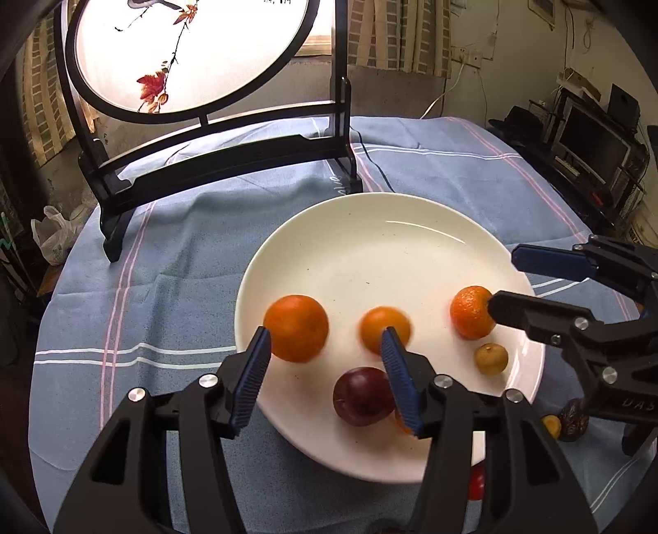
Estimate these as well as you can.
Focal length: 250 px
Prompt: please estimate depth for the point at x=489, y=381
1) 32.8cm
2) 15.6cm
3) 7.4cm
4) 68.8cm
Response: 2

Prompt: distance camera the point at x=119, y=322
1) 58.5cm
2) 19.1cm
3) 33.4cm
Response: 2

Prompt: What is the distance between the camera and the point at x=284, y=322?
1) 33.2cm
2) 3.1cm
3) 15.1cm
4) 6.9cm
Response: 3

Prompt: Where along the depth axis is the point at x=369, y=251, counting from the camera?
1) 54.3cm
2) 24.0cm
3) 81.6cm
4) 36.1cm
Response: 2

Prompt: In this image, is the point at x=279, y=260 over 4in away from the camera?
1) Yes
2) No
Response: 1

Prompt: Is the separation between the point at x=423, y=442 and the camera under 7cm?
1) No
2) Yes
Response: 1

